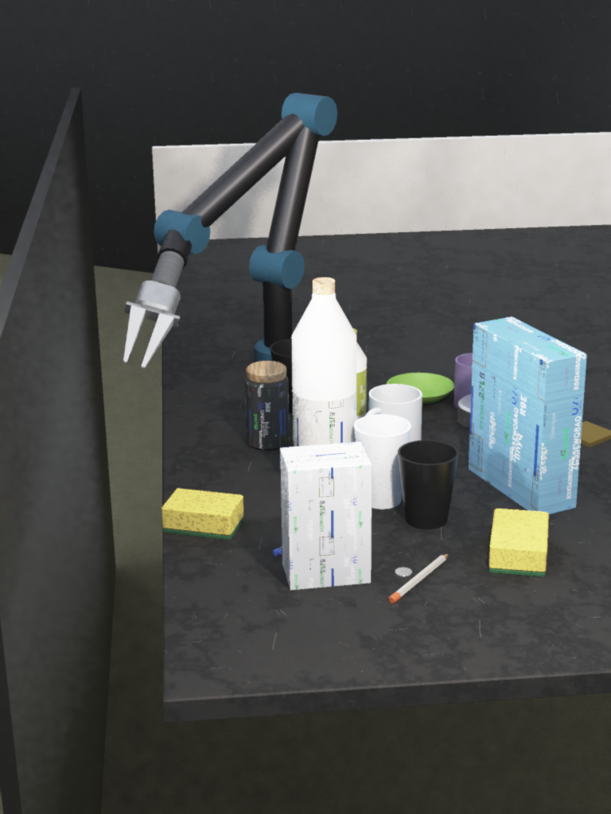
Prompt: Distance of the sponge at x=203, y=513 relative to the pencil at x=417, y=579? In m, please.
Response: 0.30

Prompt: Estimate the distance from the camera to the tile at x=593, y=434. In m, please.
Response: 2.11

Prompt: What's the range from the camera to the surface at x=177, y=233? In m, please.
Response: 2.30

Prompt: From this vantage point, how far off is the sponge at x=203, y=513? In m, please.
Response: 1.82

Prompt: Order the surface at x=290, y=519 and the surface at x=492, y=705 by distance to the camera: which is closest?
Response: surface at x=290, y=519

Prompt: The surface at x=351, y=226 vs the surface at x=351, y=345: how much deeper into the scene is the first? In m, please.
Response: 1.37

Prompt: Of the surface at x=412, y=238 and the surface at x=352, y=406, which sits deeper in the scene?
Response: surface at x=412, y=238

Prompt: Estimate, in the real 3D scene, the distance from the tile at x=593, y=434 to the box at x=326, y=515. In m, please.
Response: 0.62

